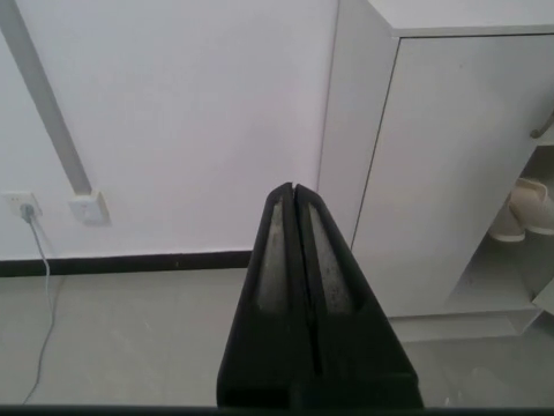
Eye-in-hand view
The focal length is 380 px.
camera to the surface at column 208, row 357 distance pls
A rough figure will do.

1055 mm

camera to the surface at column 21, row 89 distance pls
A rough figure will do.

809 mm

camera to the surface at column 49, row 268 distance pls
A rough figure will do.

1169 mm

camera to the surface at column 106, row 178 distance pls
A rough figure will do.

988 mm

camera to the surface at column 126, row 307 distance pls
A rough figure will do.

1149 mm

